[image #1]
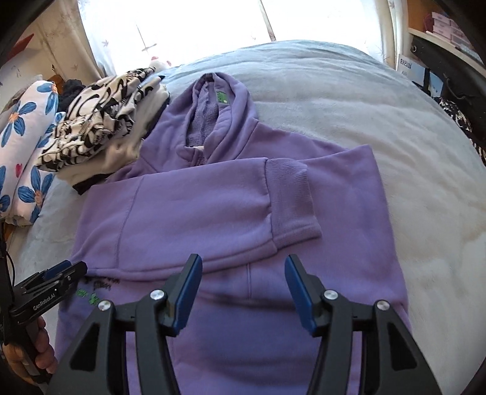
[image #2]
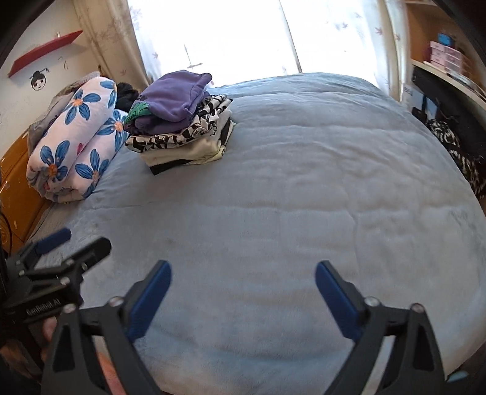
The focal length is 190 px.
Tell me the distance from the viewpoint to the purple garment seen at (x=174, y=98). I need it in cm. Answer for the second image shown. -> ~45.7 cm
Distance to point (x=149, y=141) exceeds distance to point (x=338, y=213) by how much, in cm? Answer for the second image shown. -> ~15.8 cm
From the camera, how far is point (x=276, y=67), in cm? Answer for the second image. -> ~97.7 cm
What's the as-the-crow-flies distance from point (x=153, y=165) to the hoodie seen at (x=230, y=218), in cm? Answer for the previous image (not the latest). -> ~16.8 cm
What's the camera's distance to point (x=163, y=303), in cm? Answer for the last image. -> ~25.9 cm
